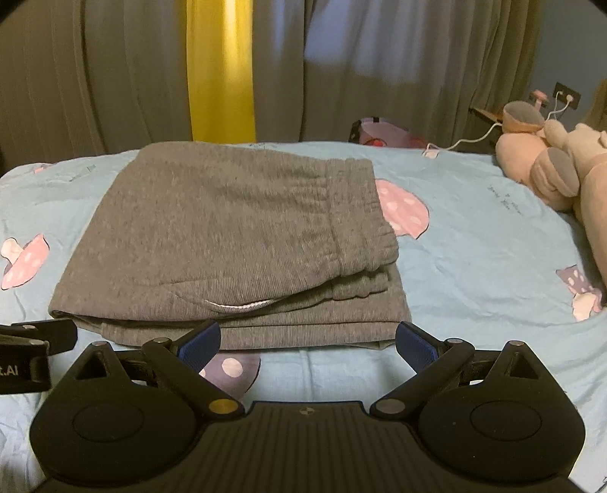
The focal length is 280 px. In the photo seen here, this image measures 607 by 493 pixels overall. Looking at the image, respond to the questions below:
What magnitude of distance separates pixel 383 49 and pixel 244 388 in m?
1.427

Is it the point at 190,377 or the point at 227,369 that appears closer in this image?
the point at 190,377

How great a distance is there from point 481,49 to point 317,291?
5.440ft

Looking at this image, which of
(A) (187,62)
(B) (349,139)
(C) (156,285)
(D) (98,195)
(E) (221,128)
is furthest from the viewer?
(B) (349,139)

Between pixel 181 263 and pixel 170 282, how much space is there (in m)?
0.028

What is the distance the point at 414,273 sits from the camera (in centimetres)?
32.7

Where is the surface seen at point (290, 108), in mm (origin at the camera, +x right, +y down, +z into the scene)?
(-83, -660, 1111)

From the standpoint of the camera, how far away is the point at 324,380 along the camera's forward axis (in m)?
0.229

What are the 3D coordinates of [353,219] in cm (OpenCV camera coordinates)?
(4.1, -3.8, 26.4)

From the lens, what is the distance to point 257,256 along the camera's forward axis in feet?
0.820

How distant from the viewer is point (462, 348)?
8.4cm

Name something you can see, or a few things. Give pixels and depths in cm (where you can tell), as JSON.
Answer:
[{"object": "plush toy", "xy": [562, 178]}, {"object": "mushroom-print blue bedsheet", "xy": [474, 247], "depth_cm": 37.0}]

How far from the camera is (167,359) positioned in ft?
0.253

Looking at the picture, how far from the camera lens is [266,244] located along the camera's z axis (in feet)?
0.863

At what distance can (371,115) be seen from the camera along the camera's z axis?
128.7 centimetres

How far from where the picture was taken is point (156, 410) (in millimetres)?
51

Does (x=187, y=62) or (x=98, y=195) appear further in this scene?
(x=187, y=62)

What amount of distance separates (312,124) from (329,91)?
181mm
